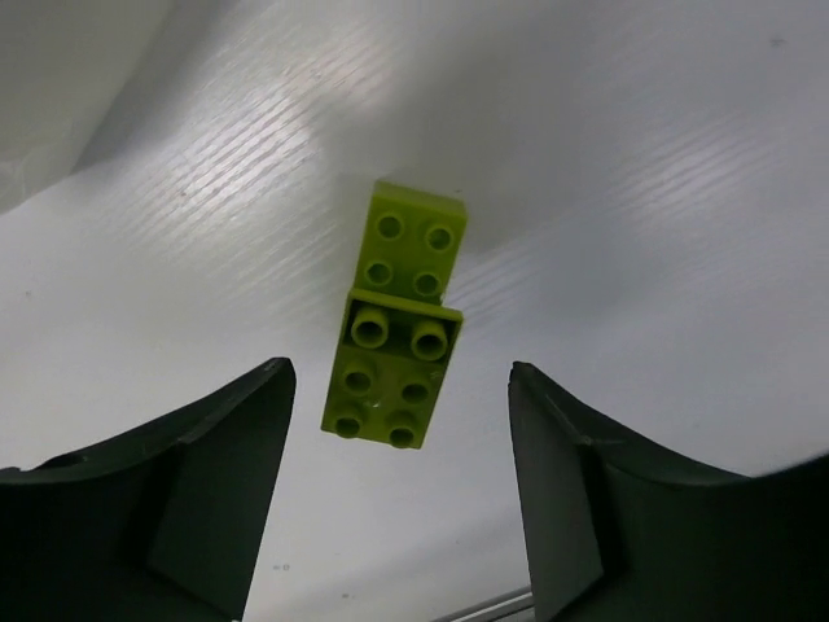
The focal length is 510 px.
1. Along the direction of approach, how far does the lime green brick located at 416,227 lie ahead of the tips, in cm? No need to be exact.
Around 4 centimetres forward.
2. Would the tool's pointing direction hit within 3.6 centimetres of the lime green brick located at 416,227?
Yes.
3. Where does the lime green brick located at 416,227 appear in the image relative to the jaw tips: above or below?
The lime green brick located at 416,227 appears above the jaw tips in the image.
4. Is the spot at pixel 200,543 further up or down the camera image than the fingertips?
The spot at pixel 200,543 is further down in the camera image.
